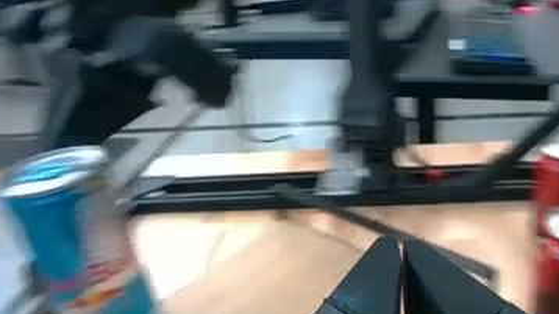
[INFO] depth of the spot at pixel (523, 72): 0.871 metres
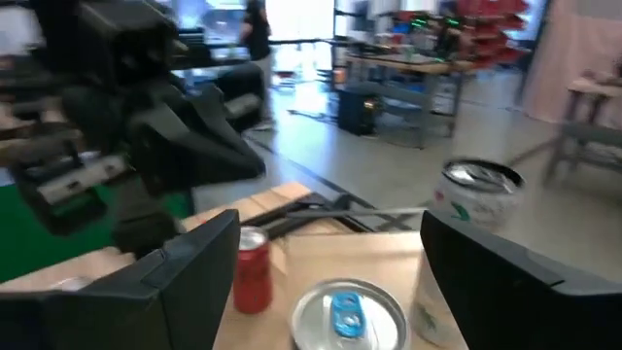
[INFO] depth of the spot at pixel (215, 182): 0.200 metres
